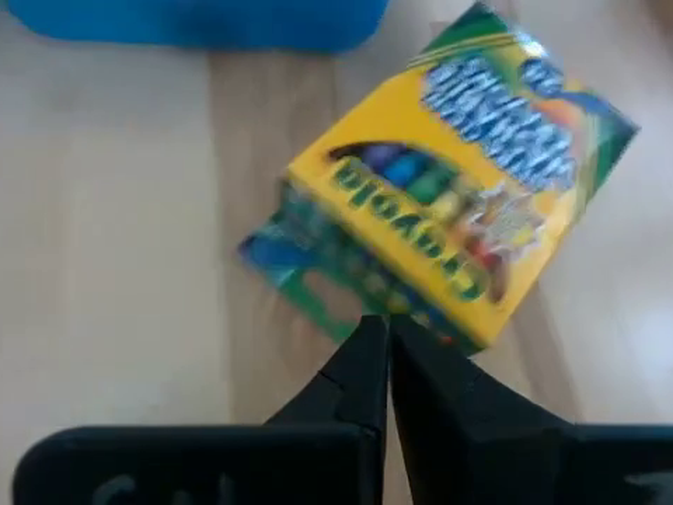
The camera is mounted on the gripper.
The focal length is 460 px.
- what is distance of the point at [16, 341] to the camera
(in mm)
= 126
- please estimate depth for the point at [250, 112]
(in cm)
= 16.4
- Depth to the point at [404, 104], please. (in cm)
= 13.3
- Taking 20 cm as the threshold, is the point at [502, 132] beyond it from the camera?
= No.
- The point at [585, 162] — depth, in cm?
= 13.5
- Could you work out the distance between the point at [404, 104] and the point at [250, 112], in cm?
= 6.0
